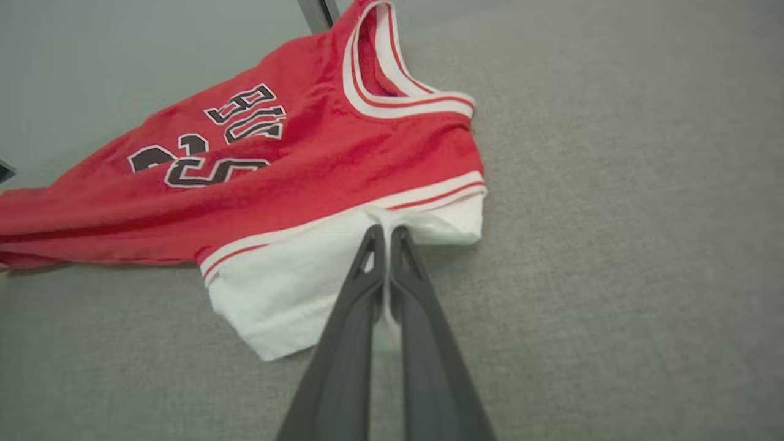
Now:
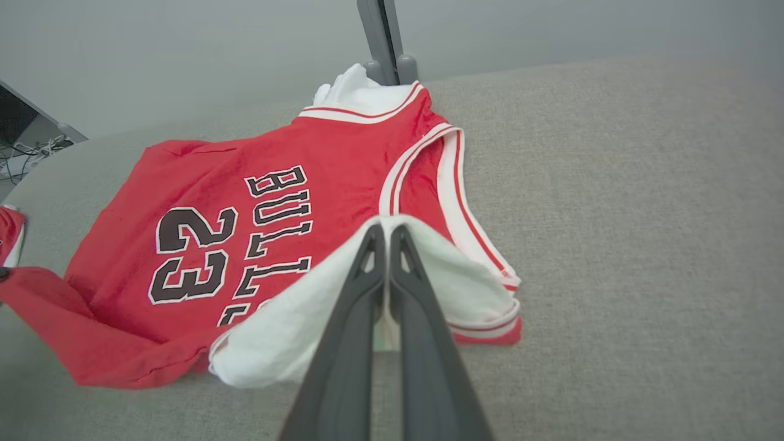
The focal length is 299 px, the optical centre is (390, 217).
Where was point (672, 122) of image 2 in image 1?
[595, 18]
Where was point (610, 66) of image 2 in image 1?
out of view
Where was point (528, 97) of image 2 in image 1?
[460, 30]
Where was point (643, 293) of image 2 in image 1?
[593, 142]
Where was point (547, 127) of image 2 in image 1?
[478, 43]
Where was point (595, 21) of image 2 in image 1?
out of view
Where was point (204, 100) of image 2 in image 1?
hidden
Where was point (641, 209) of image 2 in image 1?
[578, 80]
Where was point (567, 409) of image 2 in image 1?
[533, 259]
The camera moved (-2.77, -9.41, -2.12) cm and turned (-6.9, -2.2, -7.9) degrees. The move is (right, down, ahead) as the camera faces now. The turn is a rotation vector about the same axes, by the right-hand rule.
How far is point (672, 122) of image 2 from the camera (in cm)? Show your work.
Same point in image 1: (595, 18)
Lens distortion: too large to triangulate
Depth by eye ≈ 24.3 cm
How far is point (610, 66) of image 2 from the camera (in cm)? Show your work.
Same point in image 1: out of view, so can't triangulate
Depth by eye ≈ 30.1 cm
